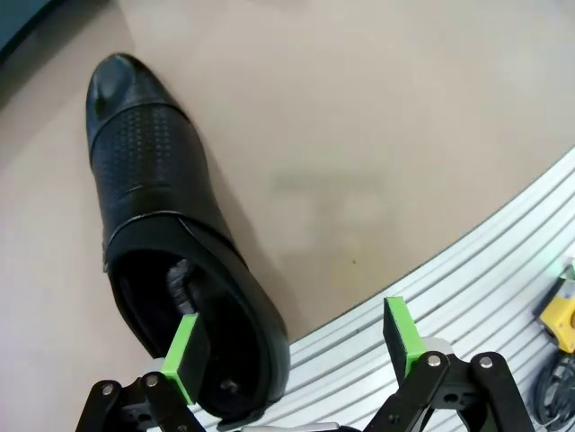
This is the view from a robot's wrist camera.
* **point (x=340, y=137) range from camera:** 23.4 cm
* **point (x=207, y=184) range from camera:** 19.7 cm
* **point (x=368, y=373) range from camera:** 38.1 cm
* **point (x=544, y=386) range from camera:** 34.9 cm
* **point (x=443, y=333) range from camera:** 37.5 cm
